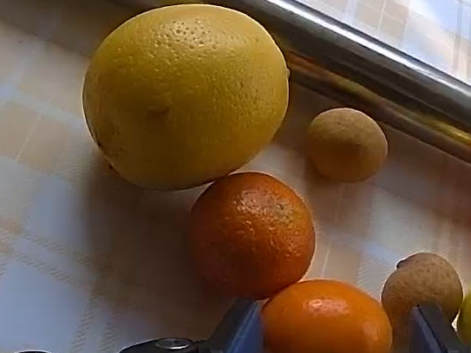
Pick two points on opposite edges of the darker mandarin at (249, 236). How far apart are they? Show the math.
Physical size: about 3.7 cm
Opposite edges: (188, 236), (315, 236)
Size in the image = 315 - 188 = 127 px
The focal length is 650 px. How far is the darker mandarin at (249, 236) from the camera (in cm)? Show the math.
Depth = focal length * physical size / size in the image = 650 * 3.7 / 127 = 18.9 cm
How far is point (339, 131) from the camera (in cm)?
21.9
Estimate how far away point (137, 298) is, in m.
0.18
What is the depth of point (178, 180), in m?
0.18
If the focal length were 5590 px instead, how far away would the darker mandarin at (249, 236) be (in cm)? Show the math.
Depth = focal length * physical size / size in the image = 5590 * 3.7 / 127 = 162.9 cm
